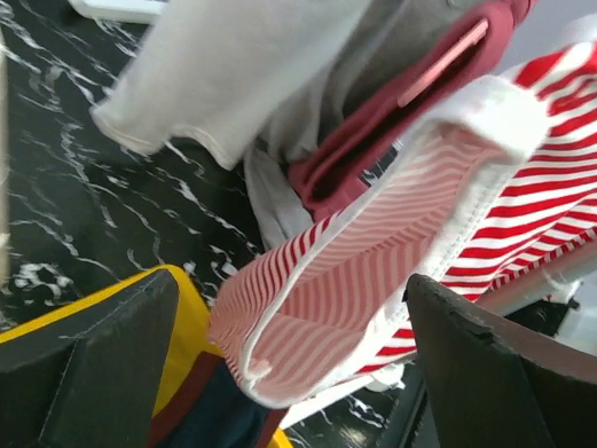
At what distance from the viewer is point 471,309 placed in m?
0.111

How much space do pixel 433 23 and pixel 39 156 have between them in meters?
0.412

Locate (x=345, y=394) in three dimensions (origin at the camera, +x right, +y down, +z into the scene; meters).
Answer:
(0.053, 0.192, 0.499)

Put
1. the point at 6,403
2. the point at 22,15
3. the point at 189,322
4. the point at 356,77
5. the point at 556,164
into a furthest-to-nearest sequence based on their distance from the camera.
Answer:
the point at 22,15 > the point at 189,322 > the point at 356,77 > the point at 556,164 > the point at 6,403

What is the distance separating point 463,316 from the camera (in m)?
0.105

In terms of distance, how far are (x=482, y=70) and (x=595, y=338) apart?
0.442 meters

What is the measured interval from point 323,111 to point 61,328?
14.59 inches

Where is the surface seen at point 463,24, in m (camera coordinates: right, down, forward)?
(0.088, -0.107, 0.237)

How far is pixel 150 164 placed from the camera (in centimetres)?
53.5

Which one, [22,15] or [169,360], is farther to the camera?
[22,15]

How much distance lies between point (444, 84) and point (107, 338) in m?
0.252

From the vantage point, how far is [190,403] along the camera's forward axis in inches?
13.15

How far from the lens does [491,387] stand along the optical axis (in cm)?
8.9

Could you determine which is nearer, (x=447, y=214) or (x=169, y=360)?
(x=447, y=214)

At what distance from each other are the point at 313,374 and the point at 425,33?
0.293m

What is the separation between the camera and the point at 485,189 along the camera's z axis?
0.458ft

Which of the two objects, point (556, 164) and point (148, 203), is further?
point (148, 203)

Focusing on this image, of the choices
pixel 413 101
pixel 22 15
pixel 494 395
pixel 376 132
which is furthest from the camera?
pixel 22 15

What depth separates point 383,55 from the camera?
35.8cm

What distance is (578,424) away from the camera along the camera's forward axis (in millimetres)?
62

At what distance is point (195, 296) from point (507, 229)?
0.307 meters

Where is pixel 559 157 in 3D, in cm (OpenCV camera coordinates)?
(8.1, -2.1, 13.8)

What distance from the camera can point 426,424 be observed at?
1.769ft
